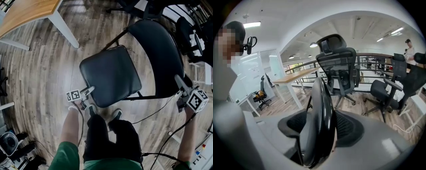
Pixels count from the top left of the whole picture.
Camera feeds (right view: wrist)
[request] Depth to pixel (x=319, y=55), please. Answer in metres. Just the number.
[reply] 0.601
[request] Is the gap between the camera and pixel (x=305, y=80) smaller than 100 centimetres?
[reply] Nope.
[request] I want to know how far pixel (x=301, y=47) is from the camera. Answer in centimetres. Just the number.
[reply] 475.7
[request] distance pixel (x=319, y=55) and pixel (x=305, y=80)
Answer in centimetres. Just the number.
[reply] 188.4
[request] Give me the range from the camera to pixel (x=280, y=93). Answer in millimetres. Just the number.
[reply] 1234
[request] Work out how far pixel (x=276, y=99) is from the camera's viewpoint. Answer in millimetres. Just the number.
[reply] 1726
